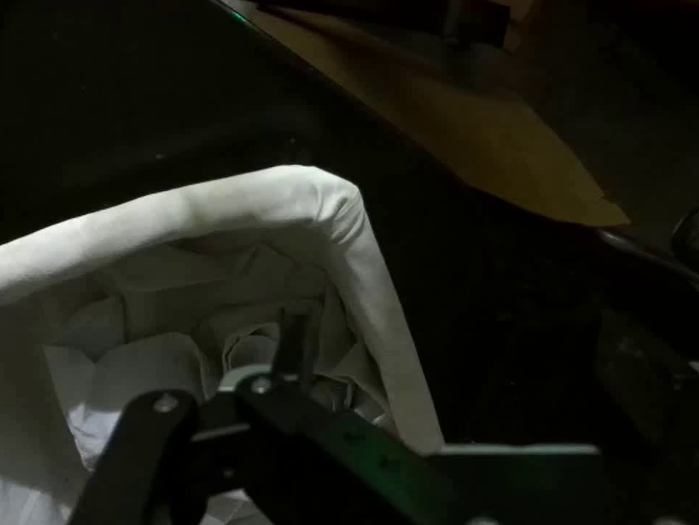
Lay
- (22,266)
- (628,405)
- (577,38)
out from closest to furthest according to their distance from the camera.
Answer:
(628,405) → (22,266) → (577,38)

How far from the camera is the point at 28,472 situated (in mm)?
337

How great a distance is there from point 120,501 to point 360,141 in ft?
1.065

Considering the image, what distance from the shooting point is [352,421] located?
0.312 feet

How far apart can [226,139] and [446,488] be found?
0.331m

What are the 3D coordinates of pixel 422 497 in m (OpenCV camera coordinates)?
(0.010, 0.033, 0.074)

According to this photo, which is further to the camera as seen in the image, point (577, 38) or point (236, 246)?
point (577, 38)

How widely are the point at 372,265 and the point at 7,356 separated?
255 mm

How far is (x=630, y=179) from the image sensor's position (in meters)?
1.064

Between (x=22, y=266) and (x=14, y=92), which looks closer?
(x=22, y=266)

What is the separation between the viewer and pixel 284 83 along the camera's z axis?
1.196ft

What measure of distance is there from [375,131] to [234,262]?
13.5 centimetres

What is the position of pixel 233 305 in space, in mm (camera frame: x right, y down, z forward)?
(-80, 29, 370)

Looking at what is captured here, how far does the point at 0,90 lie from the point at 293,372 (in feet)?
1.107

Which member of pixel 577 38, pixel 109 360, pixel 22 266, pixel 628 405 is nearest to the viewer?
pixel 628 405

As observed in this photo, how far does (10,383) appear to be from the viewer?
339mm

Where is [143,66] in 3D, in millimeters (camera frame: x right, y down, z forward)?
(-136, -129, 354)

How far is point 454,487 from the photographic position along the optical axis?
0.248 ft

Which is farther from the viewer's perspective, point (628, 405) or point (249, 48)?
point (249, 48)

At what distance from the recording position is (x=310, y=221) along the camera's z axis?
23.0 centimetres

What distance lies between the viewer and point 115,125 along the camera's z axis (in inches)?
14.18

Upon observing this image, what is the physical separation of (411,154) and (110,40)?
21.3 centimetres

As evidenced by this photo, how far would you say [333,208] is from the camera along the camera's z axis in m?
0.229
